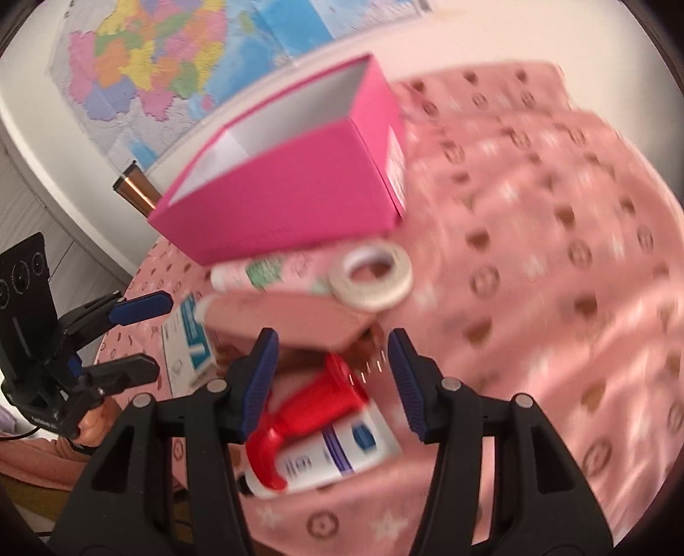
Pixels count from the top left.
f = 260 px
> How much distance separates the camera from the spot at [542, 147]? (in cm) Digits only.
17.7
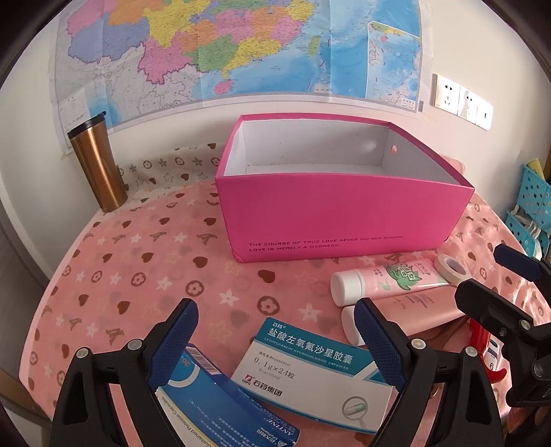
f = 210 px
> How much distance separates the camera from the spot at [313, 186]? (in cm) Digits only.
15.8
